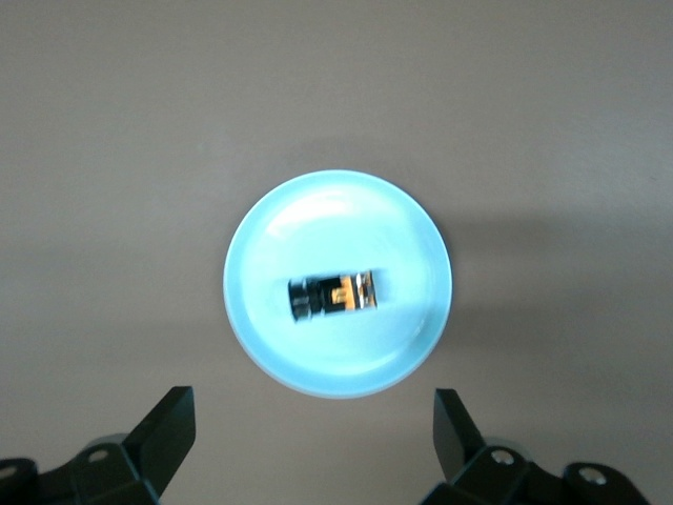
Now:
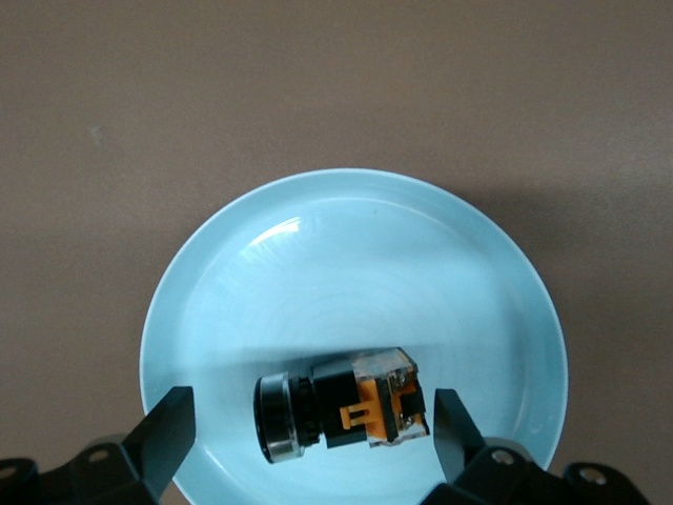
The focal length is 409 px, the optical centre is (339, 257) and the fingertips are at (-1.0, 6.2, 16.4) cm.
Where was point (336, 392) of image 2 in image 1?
[330, 284]
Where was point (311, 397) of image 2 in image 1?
[317, 289]
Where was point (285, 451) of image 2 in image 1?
[303, 315]
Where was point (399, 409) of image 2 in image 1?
[362, 294]
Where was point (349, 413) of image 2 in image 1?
[336, 294]
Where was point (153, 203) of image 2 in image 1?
[230, 187]
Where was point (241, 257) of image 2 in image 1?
[280, 218]
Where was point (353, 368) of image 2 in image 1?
[339, 273]
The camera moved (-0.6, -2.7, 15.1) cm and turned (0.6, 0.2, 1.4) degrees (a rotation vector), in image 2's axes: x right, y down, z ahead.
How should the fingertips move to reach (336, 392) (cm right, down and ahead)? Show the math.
Same point in image 1: (330, 284)
Lens distortion: small
With the camera's turn undone = (330, 284) rotated by (-0.6, -0.2, -1.4) degrees = (329, 289)
Parallax in y = 289 - 392 = -103 px
Pixels from centre = 289 - 257 = 32 px
Depth = (focal length × move down - pixels from centre × move ahead) / parallax = (409 × (-2.7) - 32 × 15.1) / (-103) = (-1104.3 - 483.2) / (-103) = -1587.5 / (-103) = 15.4 cm
Right of the camera = (x - centre x) × depth / focal length = (336 - 339) × 15.4 / 409 = -0.1 cm
Down from the camera = (y - centre y) × depth / focal length = (392 - 257) × 15.4 / 409 = 5.1 cm
Offset = (right, down, depth) - fingertips = (-0.1, 5.1, 15.4) - (-1.0, 6.2, 16.4) = (0.9, -1.1, -1.0) cm
Between the fingers? maybe
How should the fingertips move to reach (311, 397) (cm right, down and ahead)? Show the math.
Same point in image 1: (317, 289)
Lens distortion: small
With the camera's turn undone = (317, 289) rotated by (-0.6, -0.2, -1.4) degrees = (316, 294)
Parallax in y = 294 - 397 = -103 px
Pixels from centre = 294 - 257 = 37 px
Depth = (focal length × move down - pixels from centre × move ahead) / parallax = (409 × (-2.7) - 37 × 15.1) / (-103) = (-1104.3 - 558.7) / (-103) = -1663 / (-103) = 16.1 cm
Right of the camera = (x - centre x) × depth / focal length = (311 - 339) × 16.1 / 409 = -1.1 cm
Down from the camera = (y - centre y) × depth / focal length = (397 - 257) × 16.1 / 409 = 5.5 cm
Offset = (right, down, depth) - fingertips = (-1.1, 5.5, 16.1) - (-1.0, 6.2, 16.4) = (-0.1, -0.7, -0.3) cm
Between the fingers? yes
